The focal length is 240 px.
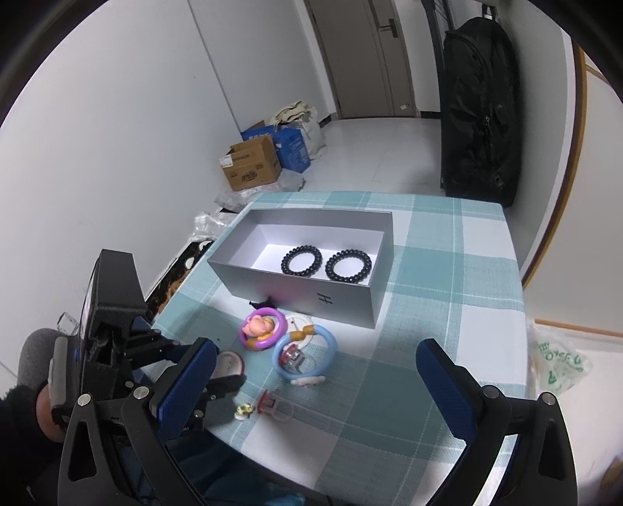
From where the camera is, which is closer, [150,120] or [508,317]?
[508,317]

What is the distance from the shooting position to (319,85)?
6.372 feet

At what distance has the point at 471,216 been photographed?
0.28 meters

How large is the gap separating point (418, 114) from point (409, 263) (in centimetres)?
240.9

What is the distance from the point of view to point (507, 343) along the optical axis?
15.9cm

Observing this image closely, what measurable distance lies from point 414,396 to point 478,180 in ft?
1.39

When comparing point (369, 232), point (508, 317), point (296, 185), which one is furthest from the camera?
point (296, 185)

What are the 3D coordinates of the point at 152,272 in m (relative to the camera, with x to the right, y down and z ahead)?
(-0.772, 0.010, 0.943)

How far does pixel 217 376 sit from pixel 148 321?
93.8 cm

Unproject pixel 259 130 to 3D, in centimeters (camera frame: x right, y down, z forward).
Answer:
(-33.6, -81.6, 120.6)

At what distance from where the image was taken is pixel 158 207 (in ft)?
2.99

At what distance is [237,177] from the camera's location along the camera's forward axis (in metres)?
1.15

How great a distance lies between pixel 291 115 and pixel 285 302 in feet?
4.69

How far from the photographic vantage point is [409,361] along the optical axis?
18.5 centimetres

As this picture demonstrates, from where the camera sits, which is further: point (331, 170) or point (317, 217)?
point (331, 170)

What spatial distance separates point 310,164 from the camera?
1.52m

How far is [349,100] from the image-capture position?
2.05m

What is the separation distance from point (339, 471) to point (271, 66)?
206.5 cm

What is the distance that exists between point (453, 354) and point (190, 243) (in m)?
1.21

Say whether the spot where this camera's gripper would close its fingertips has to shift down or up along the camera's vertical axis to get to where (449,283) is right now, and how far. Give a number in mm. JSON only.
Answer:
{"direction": "up", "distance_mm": 23}

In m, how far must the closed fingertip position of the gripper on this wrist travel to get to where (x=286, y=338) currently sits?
0.10

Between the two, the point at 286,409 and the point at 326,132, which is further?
the point at 326,132

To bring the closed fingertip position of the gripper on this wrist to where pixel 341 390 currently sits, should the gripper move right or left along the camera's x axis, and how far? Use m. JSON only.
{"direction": "right", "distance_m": 0.020}

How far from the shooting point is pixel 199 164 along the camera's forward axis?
3.467 ft

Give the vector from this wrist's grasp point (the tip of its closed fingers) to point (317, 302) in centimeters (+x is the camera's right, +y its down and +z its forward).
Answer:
(-0.1, -0.7, 8.6)

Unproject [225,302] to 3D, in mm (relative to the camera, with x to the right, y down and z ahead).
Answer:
(-114, 40, 286)

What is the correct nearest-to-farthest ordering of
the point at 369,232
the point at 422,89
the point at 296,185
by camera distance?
the point at 369,232 → the point at 296,185 → the point at 422,89
